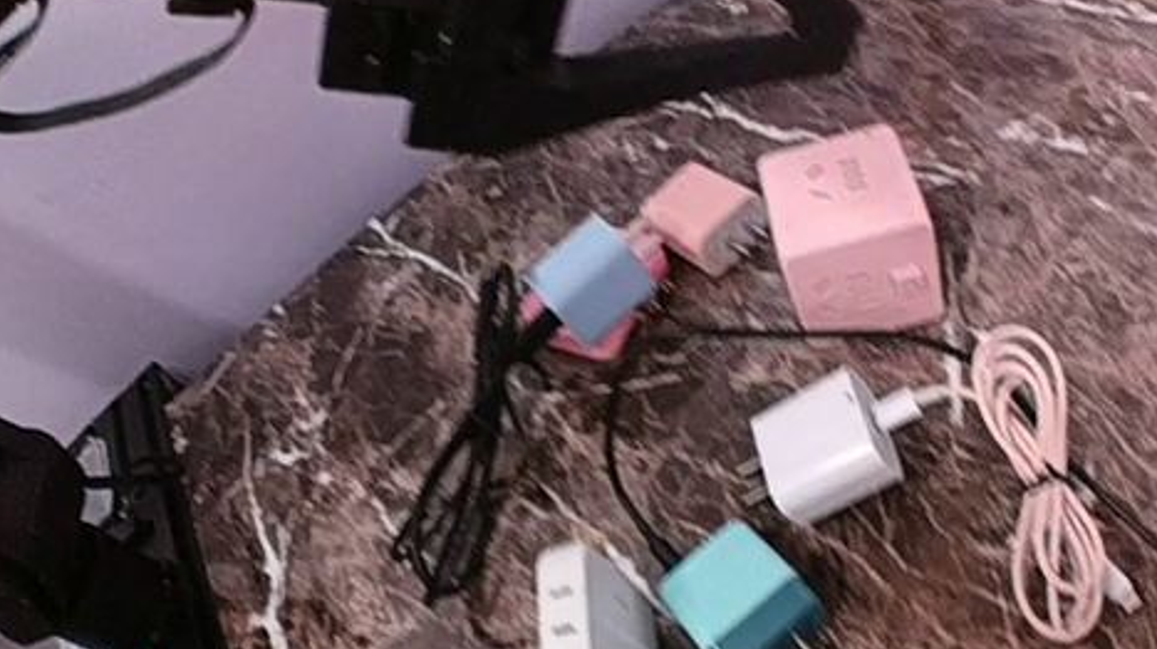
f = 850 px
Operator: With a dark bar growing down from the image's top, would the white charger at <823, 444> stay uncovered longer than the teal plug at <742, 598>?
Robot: No
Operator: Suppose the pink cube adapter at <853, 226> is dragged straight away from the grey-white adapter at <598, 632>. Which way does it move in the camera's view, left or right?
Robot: Right
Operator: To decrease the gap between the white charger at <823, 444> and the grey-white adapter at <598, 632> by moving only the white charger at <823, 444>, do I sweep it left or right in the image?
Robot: Left
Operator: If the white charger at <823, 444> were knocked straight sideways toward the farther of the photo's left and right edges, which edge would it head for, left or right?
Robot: Left
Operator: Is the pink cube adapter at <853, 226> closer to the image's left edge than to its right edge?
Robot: No
